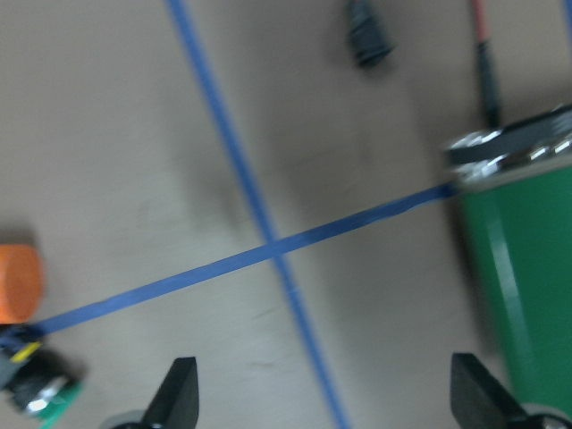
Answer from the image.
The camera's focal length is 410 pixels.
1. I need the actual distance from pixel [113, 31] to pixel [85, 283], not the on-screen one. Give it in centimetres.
15.7 cm.
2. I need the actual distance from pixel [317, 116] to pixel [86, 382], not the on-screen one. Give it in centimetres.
23.4 cm.
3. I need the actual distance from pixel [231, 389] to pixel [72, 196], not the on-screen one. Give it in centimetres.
16.6 cm.
